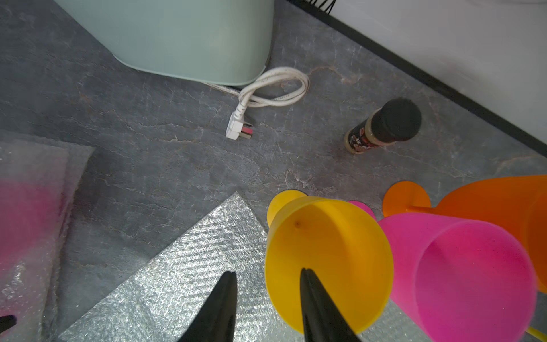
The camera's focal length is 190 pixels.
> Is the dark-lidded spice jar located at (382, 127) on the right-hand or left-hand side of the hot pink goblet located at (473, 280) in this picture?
left
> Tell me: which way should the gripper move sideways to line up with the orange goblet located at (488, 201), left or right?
right
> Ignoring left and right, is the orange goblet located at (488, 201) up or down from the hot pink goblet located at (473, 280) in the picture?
up
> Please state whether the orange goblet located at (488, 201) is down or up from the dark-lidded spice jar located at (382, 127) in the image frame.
down
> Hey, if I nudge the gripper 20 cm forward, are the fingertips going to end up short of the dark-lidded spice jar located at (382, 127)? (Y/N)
N
